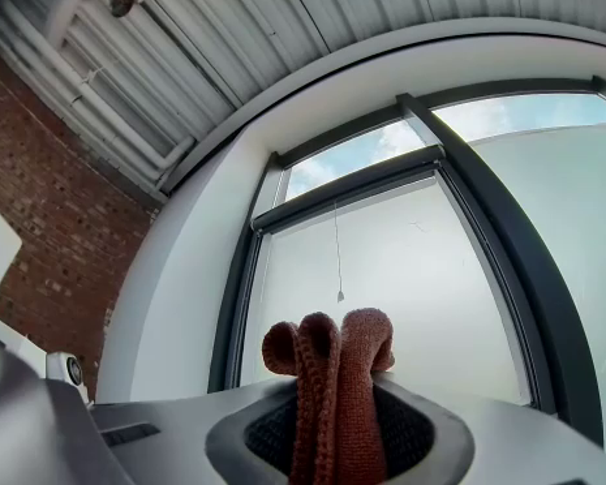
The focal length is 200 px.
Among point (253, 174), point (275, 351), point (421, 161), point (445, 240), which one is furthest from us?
point (253, 174)

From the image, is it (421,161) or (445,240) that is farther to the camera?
(421,161)

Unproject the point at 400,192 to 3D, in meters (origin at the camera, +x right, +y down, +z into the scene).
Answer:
(0.369, -0.205, 0.696)

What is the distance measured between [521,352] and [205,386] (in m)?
0.871

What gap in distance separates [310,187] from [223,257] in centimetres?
60.7

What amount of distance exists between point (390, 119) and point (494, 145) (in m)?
0.677

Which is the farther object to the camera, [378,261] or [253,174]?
[253,174]

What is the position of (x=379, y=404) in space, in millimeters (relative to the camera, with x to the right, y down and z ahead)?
(30, 69, 62)

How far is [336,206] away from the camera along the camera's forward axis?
2.718 ft

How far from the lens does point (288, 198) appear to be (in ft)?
3.860

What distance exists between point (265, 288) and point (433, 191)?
76.6 centimetres

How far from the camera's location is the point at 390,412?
2.18 inches

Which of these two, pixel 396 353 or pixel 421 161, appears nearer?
pixel 396 353

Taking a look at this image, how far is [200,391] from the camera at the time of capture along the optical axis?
1.658 ft

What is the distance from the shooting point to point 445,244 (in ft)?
1.584

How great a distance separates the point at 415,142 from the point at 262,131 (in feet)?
3.207

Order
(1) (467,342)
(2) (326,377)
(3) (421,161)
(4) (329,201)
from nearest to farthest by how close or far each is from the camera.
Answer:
(2) (326,377), (1) (467,342), (3) (421,161), (4) (329,201)

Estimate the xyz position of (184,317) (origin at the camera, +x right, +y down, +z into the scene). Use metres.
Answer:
(-0.394, 0.227, 0.585)

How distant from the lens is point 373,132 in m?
1.128

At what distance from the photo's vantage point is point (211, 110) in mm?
1463

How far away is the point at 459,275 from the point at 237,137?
4.503 feet

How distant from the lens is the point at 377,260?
0.589 metres

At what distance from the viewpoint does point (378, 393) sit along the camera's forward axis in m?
0.064
